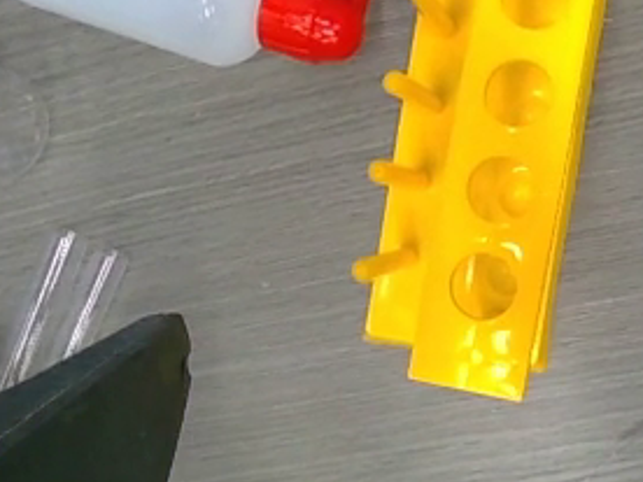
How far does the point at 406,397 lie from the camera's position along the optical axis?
392mm

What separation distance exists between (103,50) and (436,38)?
0.517ft

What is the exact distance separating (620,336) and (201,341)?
0.604 ft

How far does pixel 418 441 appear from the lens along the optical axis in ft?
1.283

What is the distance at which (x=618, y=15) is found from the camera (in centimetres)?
36.4

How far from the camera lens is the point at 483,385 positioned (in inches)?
11.41

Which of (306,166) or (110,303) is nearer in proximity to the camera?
(306,166)

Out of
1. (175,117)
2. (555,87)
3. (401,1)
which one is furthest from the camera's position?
(175,117)

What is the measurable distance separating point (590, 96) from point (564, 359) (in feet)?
0.362

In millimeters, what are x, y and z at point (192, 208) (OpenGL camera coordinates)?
(-56, 15, -420)

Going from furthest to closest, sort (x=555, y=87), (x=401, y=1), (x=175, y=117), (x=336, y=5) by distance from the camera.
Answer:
(x=175, y=117)
(x=401, y=1)
(x=336, y=5)
(x=555, y=87)

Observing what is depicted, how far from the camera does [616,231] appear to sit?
0.365m

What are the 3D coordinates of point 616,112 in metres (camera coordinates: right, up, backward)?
(0.122, 0.053, -0.365)

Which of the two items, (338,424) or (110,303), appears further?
(110,303)

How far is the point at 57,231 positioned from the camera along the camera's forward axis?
44.0 cm

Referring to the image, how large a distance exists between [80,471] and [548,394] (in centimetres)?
29.1

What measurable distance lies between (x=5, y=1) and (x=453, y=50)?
21.5 centimetres

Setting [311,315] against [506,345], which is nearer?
[506,345]

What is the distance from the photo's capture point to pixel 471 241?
29.2cm

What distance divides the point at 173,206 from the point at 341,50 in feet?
0.367

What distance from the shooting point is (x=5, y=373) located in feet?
1.471

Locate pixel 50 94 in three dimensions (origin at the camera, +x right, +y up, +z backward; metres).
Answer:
(-0.122, 0.067, -0.440)

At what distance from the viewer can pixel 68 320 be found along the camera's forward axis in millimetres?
438
